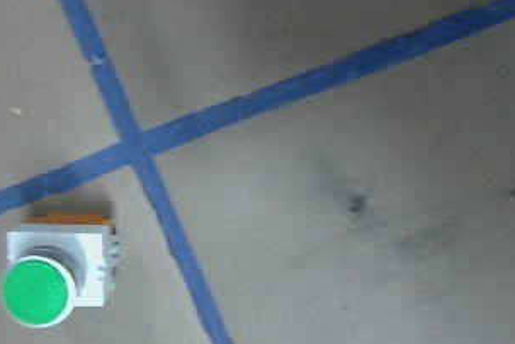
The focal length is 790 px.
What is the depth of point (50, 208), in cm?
34.4
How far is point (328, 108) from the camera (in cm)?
33.9
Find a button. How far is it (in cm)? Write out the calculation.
Location: (48, 278)
Endpoints: (3, 285), (74, 301)
Size in the image = √((74 − 3)² + (301 − 285)²) = 73 px
True size ≈ 2.8 cm
Depth = focal length × true size ÷ size in the image = 790 × 2.8 ÷ 73 = 30.3 cm
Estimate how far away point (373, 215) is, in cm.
34.5
